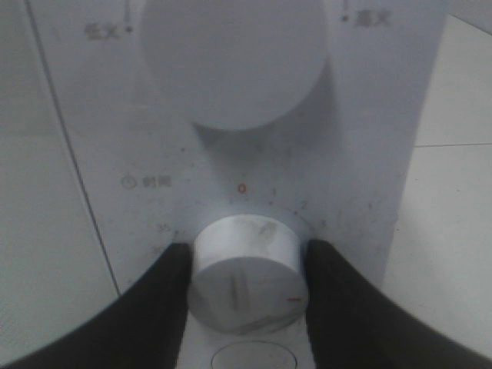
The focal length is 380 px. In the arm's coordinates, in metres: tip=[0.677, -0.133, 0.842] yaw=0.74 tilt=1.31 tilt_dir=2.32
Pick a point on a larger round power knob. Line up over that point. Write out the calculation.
Larger round power knob: pixel (234, 57)
Spot straight below the gripper: (246, 269)
Error right in the picture ≈ -0.001 m
Error up in the picture ≈ -0.004 m
Picture right, in the arm's axes = (cos(yaw), sin(yaw)) = (cos(0.74), sin(0.74)) = (0.738, 0.674)
Picture up, in the arm's axes = (-sin(yaw), cos(yaw)) = (-0.674, 0.738)
Move = error right × picture right + error up × picture up = -0.001 × (0.738, 0.674) + (-0.004) × (-0.674, 0.738) = (0.002, -0.004) m
Goal = tip + move = (0.677, -0.133) + (0.002, -0.004) = (0.679, -0.137) m
Distance to move = √(0.002² + (-0.004)²) = 0.004 m
Lined up before the move (within 0.02 m)? 0.004 < 0.02, so yes
